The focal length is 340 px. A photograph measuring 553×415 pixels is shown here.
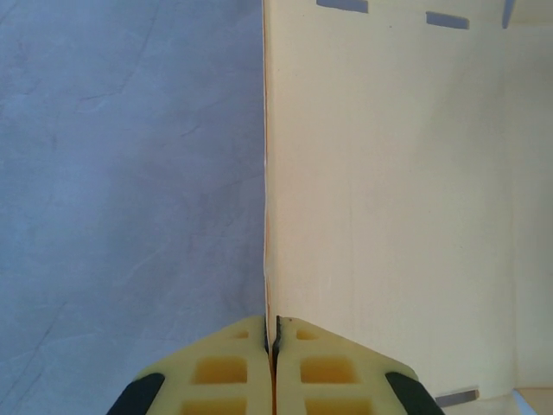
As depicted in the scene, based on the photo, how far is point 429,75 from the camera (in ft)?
0.513

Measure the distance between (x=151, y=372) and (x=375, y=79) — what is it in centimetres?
14.6

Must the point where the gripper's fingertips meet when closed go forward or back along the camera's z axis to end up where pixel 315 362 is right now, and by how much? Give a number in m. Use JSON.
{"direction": "back", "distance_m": 0.023}

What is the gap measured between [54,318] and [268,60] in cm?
14.4

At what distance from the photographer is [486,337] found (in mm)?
146

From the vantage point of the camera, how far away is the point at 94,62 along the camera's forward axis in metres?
0.156

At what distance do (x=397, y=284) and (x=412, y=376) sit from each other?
0.088m

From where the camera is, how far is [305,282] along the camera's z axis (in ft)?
0.461

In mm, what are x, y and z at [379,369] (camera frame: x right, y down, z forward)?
(20, 30, 63)

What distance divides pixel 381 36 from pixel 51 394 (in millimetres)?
211

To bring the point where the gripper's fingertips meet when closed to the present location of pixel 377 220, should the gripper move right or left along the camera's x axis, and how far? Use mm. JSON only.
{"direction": "right", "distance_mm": 45}

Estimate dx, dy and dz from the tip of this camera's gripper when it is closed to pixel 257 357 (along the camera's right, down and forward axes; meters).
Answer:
(-0.004, -0.005, -0.025)

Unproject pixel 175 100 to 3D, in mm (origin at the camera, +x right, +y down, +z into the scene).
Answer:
(-43, -49, 154)

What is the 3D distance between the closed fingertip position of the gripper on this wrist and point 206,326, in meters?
0.057

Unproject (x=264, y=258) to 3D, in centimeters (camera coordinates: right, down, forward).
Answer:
(-0.3, 2.1, 14.1)

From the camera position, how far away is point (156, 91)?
15.4 centimetres

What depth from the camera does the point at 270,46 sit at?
15.3 centimetres

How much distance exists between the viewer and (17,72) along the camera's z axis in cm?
15.6

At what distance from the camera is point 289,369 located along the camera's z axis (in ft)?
0.208

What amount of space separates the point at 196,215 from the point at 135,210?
1.06 inches

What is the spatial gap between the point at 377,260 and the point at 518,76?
0.364 feet

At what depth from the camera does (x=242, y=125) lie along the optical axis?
0.152 m
